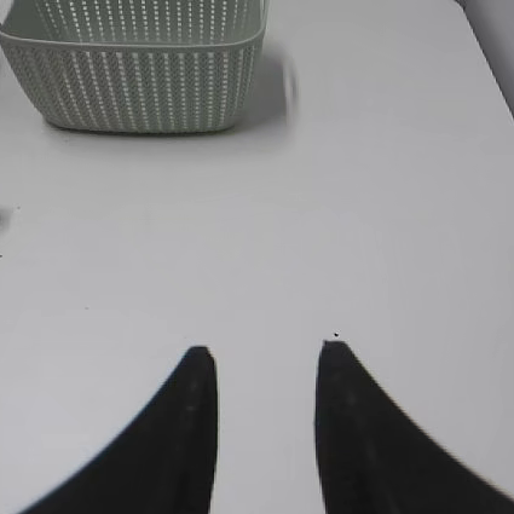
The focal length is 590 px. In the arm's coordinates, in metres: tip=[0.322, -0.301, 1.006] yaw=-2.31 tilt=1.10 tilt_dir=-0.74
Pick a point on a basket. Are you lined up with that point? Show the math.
Basket: at (134, 68)
Where the gripper would land if lowered vertically: below the picture
Offset right in the picture ≈ -0.093 m
Offset up in the picture ≈ 0.335 m
Picture right, in the arm's axes = (cos(yaw), sin(yaw)) = (cos(-2.31), sin(-2.31)) = (-0.674, -0.739)
Picture up, in the arm's axes = (-sin(yaw), cos(yaw)) = (0.739, -0.674)
Move = offset right * picture right + offset up * picture up = -0.093 * (-0.674, -0.739) + 0.335 * (0.739, -0.674) = (0.310, -0.157) m
Goal = tip + move = (0.322, -0.301) + (0.310, -0.157) = (0.632, -0.458) m
Length of the move = sqrt(0.310^2 + (-0.157)^2) = 0.347 m
Lined up (within 0.02 m)? 0.347 >= 0.02, so no
